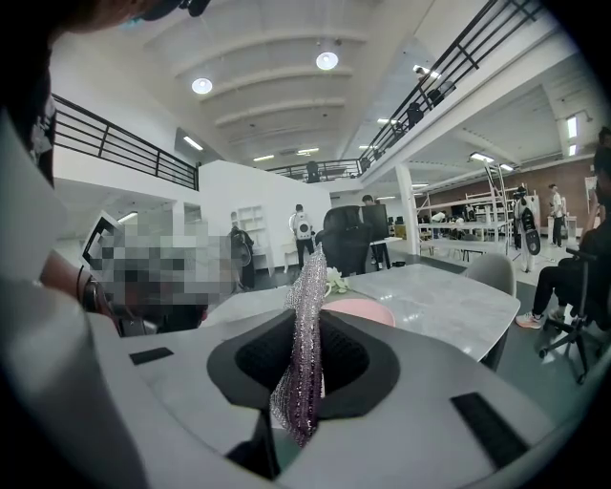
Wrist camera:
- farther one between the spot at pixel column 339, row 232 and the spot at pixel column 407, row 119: the spot at pixel column 407, row 119
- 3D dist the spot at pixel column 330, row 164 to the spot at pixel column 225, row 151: 4.07 metres
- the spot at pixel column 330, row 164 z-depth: 5.24 metres
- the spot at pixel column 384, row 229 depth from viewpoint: 1.85 metres
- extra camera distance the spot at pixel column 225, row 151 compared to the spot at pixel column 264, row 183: 0.70 metres
